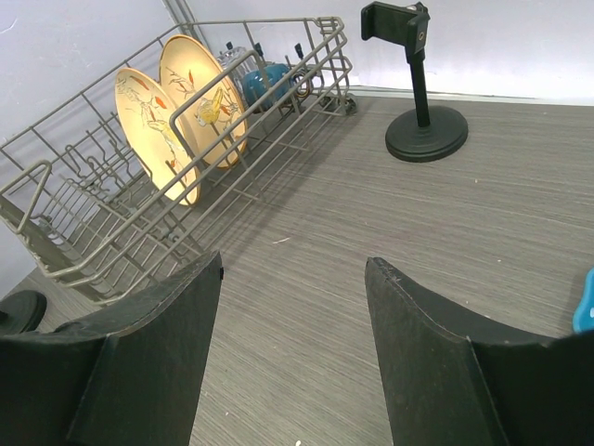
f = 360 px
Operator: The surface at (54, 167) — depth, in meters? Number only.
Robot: 0.678
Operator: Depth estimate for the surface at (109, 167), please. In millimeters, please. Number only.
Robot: 727
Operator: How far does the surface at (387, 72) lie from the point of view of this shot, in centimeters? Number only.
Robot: 63.5
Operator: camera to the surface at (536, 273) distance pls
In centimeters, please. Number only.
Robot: 34.4
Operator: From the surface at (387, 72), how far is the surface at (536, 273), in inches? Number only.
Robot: 17.0
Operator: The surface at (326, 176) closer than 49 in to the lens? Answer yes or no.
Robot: Yes.
